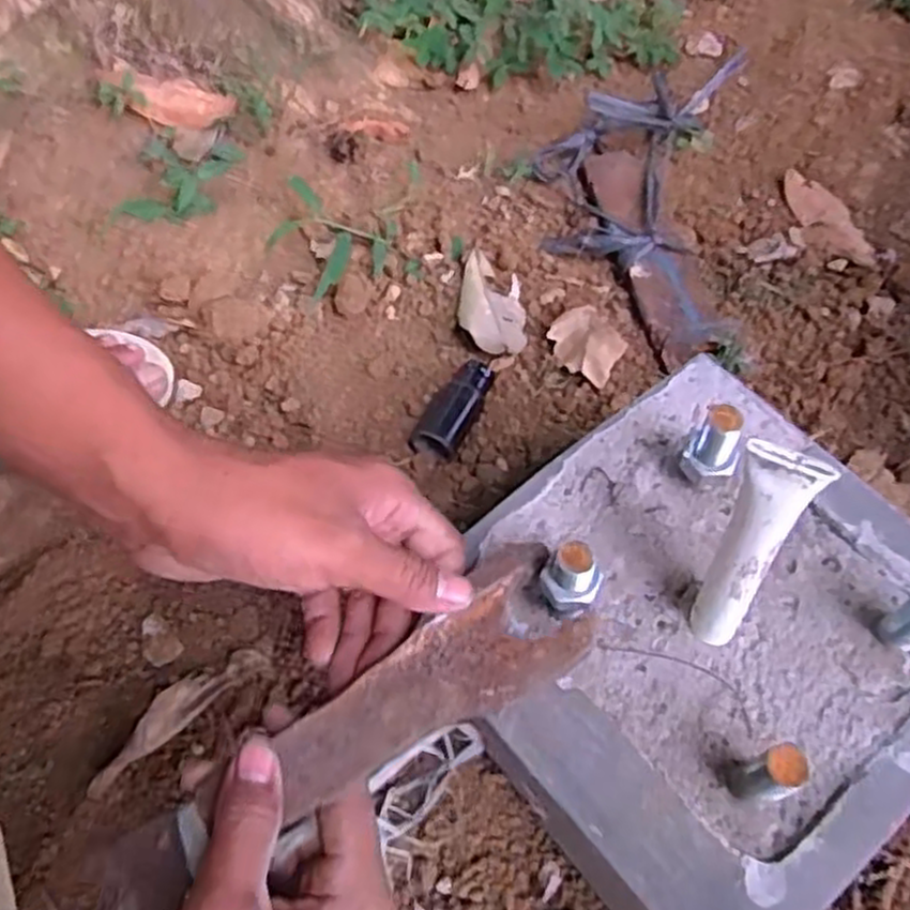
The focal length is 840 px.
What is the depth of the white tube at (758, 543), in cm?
31.5
